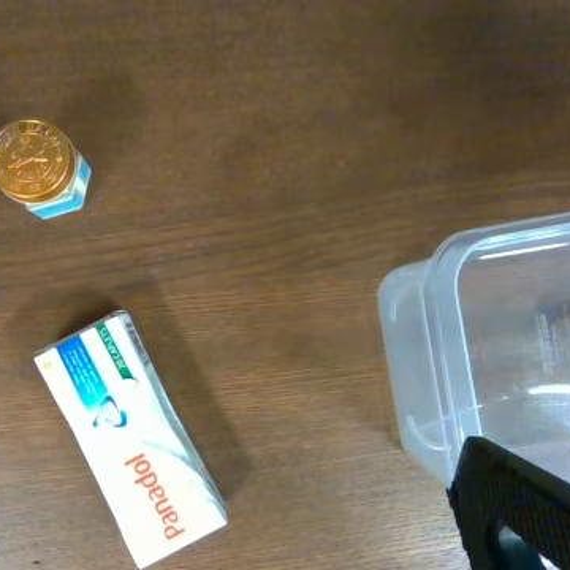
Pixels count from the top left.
- To push the container seen at x=496, y=309 off the farther of the photo's left and right edges, which side of it do I poke, left or right?
- Right
- Starting from the middle of the photo, should the arm slide left or right to touch the container seen at x=496, y=309?
- Right
- Seen from the wrist camera, if the arm fetches the gold lid and brings it back to the gripper's starting point, is the trip back a move to the left?
- No
